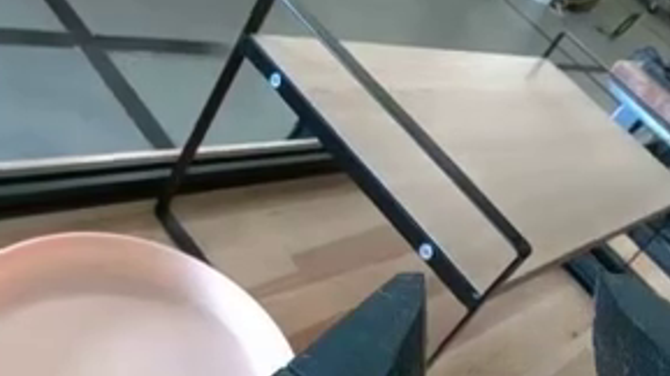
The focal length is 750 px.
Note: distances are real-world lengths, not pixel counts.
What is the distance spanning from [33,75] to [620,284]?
2.080m

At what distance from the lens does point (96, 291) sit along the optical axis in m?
0.438

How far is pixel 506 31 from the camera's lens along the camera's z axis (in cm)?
450.7

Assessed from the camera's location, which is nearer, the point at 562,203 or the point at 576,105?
the point at 562,203

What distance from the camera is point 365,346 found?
0.264 feet

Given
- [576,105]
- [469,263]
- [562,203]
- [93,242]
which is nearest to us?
[469,263]

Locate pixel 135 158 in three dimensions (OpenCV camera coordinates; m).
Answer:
(-0.127, -0.019, 0.519)

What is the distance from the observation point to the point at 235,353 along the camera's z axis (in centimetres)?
44.7

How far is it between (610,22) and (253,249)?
4.280 m

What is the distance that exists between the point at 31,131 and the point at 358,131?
1.592 m

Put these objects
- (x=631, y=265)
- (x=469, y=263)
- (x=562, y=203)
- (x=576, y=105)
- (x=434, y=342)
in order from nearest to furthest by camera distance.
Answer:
(x=469, y=263), (x=562, y=203), (x=434, y=342), (x=576, y=105), (x=631, y=265)

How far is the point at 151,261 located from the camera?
45.6cm

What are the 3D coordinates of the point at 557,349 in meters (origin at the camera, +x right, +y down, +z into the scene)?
(0.192, 0.139, 0.627)

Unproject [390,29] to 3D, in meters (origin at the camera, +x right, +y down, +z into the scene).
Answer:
(0.280, -0.764, 3.613)

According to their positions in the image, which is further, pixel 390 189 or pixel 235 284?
pixel 235 284

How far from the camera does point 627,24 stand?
429.7 centimetres

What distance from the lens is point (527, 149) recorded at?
0.524 m

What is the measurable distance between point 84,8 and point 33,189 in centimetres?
205.3

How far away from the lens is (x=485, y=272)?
0.360 meters

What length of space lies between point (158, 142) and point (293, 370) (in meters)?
2.023

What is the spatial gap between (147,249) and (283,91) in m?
0.124

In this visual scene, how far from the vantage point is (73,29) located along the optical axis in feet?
7.373

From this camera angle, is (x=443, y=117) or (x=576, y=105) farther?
(x=576, y=105)
